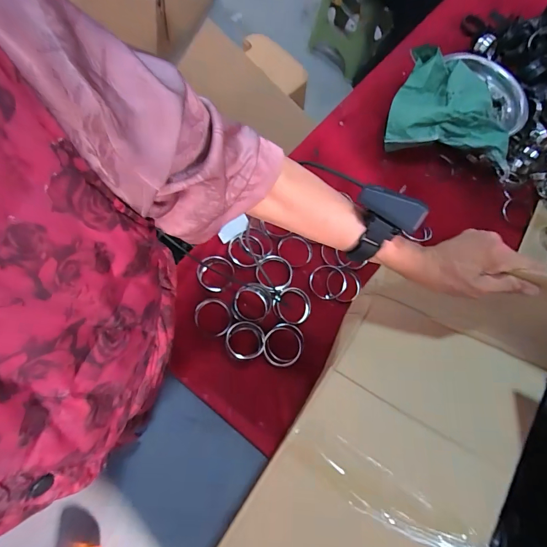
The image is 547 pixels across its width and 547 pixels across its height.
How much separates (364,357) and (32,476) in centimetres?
38.0

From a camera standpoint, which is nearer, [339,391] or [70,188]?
[70,188]

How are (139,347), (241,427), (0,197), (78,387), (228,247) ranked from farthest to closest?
(228,247)
(241,427)
(139,347)
(78,387)
(0,197)

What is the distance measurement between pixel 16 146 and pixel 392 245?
35.7 centimetres

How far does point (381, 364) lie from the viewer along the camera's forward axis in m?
0.482

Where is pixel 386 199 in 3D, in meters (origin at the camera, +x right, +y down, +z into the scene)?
(0.119, -0.077, 0.377)

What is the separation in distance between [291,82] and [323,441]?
1.181 metres

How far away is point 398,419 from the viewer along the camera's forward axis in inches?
17.62

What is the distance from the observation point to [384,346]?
1.612 feet

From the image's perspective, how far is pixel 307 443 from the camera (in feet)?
1.446

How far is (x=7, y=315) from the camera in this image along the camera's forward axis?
0.178m

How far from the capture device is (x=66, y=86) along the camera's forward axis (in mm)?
173

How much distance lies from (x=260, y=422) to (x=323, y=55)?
1980 millimetres

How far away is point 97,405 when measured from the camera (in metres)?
0.262

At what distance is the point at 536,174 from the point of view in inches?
34.32

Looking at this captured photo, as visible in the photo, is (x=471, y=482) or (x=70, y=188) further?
(x=471, y=482)

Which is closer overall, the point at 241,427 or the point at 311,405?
the point at 311,405

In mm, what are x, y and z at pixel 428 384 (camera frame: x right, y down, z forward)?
(198, 142, 460)

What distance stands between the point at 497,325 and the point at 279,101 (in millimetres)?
1004

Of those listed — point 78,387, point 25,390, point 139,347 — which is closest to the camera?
point 25,390

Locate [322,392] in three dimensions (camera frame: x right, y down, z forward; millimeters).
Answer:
(65, 156, 472)

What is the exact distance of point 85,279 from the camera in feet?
0.665

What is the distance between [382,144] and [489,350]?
23.24 inches
